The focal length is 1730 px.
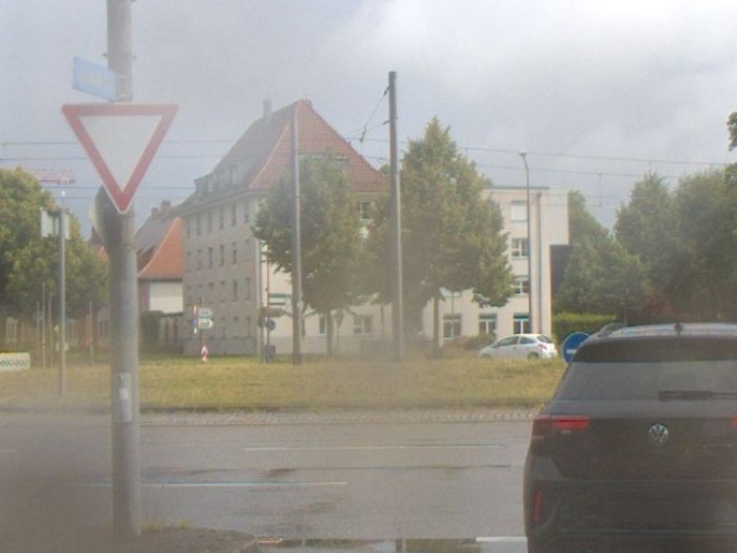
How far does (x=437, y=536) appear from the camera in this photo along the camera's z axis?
387 inches

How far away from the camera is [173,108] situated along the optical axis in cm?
1216

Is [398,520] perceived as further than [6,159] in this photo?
No

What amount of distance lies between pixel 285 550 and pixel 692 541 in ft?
11.4

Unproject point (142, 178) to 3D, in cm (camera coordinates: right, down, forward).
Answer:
(-157, -65, 1206)

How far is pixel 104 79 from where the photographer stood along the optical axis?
1232 cm

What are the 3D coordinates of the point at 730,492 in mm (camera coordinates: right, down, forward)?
(1994, 1133, 9524)

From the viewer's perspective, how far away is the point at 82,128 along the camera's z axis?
12.0 meters

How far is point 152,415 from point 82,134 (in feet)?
52.3

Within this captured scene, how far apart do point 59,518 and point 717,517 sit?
4.70m

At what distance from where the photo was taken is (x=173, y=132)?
478 inches

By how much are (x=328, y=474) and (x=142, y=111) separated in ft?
22.1

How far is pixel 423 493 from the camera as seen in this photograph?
32.6ft

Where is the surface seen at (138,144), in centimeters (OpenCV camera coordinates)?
(-160, -87, 1208)

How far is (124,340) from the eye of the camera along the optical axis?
66057mm

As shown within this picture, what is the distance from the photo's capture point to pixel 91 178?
1240 centimetres

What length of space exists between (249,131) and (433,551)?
3638mm

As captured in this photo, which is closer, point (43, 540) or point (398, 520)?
point (398, 520)

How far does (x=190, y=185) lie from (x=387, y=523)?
11.0 feet

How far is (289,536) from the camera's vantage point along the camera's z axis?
13.2 m
